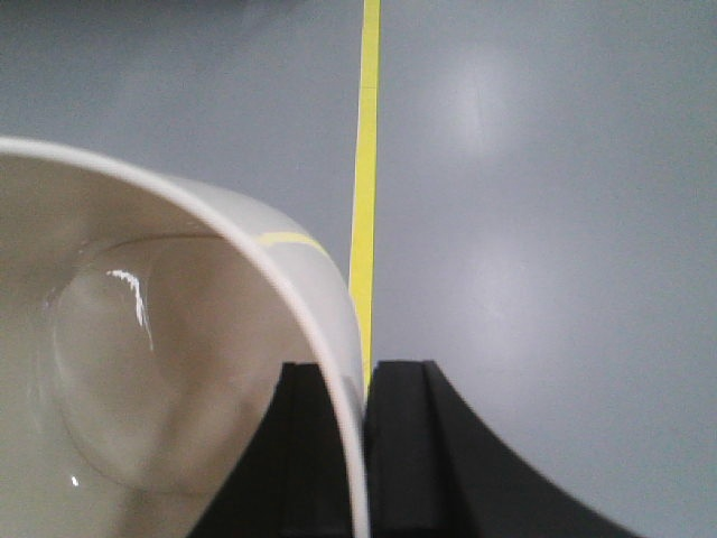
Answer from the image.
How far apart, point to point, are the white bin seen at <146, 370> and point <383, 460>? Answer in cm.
13.5 centimeters.
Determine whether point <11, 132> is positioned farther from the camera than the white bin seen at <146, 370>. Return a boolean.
True
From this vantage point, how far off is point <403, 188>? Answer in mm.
1450 millimeters.
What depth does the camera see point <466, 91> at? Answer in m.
1.703 meters.
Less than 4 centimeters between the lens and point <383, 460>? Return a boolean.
False
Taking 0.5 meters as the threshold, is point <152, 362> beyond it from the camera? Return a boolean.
False
